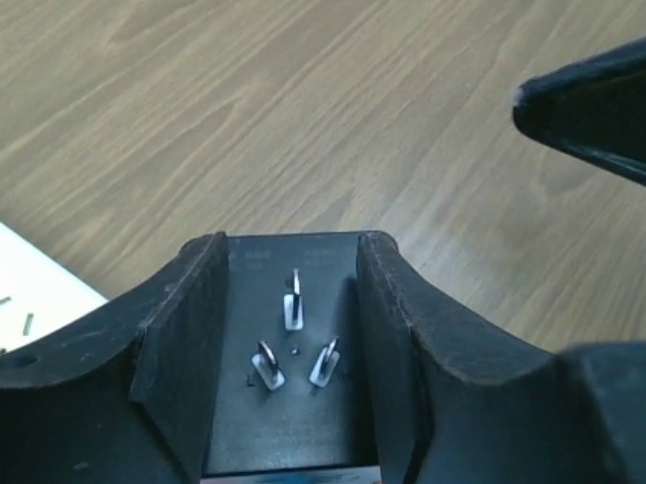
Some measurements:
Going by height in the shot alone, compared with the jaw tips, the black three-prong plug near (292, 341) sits lower.
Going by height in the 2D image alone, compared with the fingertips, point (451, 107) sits higher.
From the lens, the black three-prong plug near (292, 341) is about 0.148 meters away.
